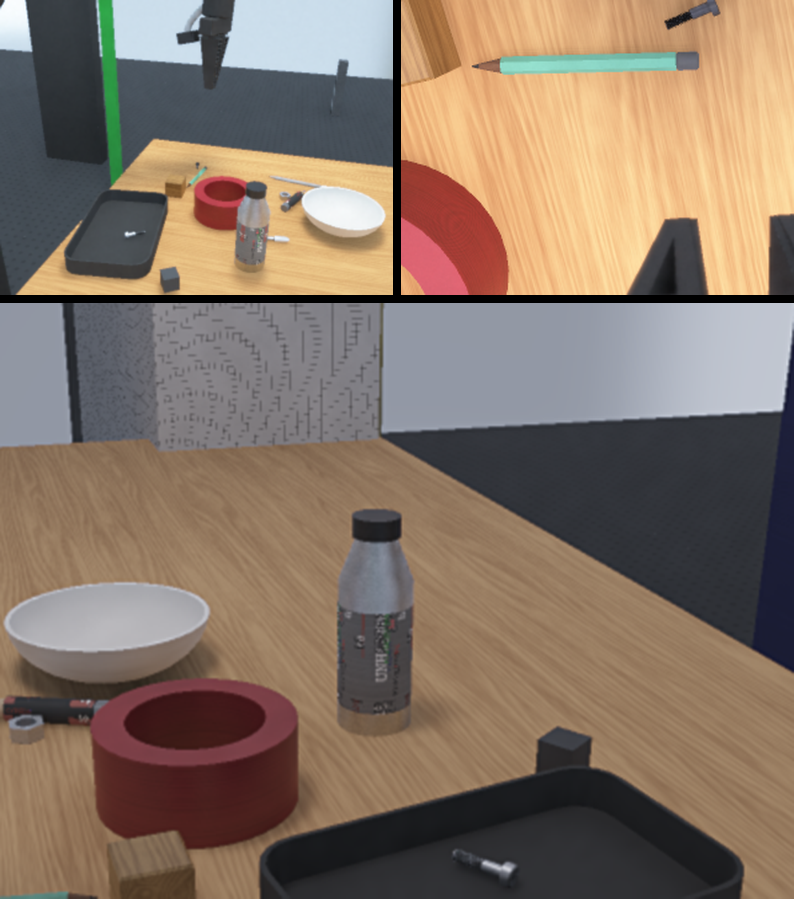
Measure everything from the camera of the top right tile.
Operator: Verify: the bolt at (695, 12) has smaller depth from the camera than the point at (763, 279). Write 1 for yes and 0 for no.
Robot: 1
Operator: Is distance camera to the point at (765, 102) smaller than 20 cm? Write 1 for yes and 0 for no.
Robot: 0
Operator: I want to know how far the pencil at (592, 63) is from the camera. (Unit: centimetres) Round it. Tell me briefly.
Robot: From the viewpoint of this photo, the pencil at (592, 63) is 27 cm away.
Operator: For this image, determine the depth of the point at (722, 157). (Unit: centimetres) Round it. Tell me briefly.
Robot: Looking through the camera, the point at (722, 157) is about 28 cm away.
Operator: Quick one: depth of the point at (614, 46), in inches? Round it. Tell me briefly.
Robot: In this image, the depth of the point at (614, 46) is roughly 11 in.
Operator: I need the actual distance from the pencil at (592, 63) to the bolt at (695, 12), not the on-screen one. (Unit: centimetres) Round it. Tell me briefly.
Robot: A string stretched from the pencil at (592, 63) to the bolt at (695, 12) would measure 5 cm.
